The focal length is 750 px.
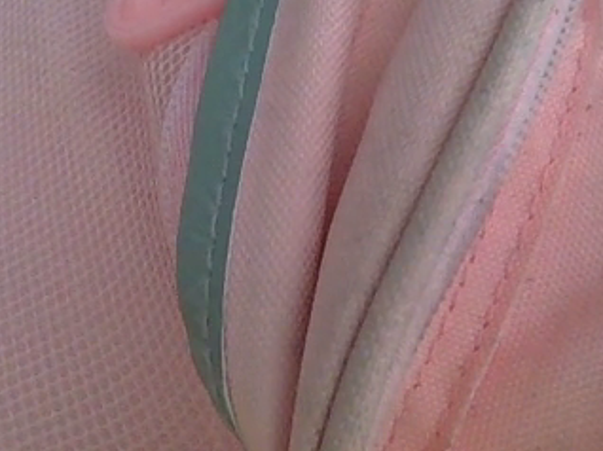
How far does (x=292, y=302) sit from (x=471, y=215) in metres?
0.023

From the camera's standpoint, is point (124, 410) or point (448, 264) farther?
point (124, 410)

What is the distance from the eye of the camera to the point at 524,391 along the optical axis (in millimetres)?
110

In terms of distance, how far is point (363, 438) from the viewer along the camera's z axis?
7.6 centimetres

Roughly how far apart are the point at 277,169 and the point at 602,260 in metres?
0.056

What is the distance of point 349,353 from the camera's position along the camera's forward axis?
0.079m

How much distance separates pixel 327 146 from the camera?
97 millimetres

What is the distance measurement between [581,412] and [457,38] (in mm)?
55

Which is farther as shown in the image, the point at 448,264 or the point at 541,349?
the point at 541,349

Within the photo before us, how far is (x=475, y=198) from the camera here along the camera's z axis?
0.084 m

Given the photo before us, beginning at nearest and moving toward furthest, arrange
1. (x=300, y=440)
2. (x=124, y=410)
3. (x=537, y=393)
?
(x=300, y=440) → (x=537, y=393) → (x=124, y=410)

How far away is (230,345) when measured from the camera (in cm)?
9.3

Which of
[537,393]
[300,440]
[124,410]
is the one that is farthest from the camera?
[124,410]

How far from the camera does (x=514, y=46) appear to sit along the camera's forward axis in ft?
0.293

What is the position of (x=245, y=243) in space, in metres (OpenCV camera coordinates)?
(-0.007, 0.002, 0.095)

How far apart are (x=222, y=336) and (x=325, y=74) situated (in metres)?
0.037

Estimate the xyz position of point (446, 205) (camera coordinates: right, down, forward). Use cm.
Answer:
(1.6, -0.2, 8.3)

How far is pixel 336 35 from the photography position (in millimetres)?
103

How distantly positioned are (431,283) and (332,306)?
0.011 m

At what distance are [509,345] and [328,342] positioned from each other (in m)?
0.043

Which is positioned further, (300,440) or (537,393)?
(537,393)

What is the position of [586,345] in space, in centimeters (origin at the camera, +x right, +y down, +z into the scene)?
(4.2, 1.8, 11.0)

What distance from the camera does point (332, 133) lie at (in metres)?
0.098
